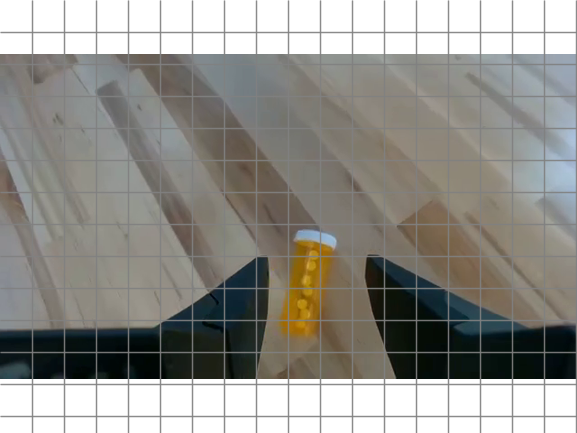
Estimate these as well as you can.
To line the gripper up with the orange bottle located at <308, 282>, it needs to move 0.002 m left.
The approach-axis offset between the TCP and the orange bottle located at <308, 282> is 0.065 m.
